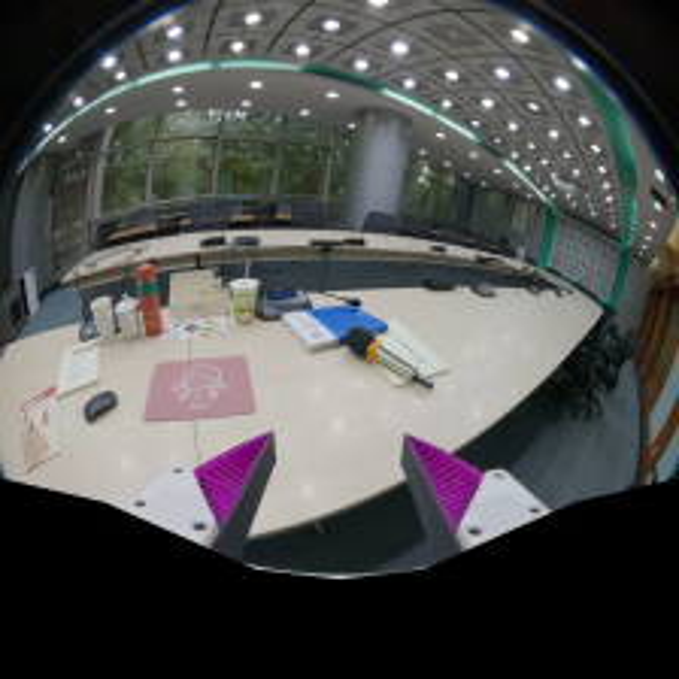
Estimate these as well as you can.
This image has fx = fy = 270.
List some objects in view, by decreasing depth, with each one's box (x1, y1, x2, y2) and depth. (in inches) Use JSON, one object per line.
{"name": "black office chair", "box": [394, 215, 427, 239], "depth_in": 168.4}
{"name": "black office chair", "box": [361, 212, 397, 233], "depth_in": 147.6}
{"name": "black office chair", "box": [291, 200, 327, 230], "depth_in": 132.5}
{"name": "black office chair", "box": [133, 209, 158, 227], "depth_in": 122.6}
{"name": "black office chair", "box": [255, 203, 279, 227], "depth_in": 115.7}
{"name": "blue folder", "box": [306, 306, 388, 343], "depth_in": 34.4}
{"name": "white book", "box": [282, 312, 340, 352], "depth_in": 30.3}
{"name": "white paper cup", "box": [230, 279, 261, 324], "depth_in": 29.5}
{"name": "black microphone", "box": [346, 327, 433, 388], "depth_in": 27.9}
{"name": "red bottle", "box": [136, 264, 164, 336], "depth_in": 23.8}
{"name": "white bottle", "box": [115, 294, 139, 340], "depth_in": 23.4}
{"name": "pink mouse pad", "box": [146, 358, 255, 421], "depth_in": 21.8}

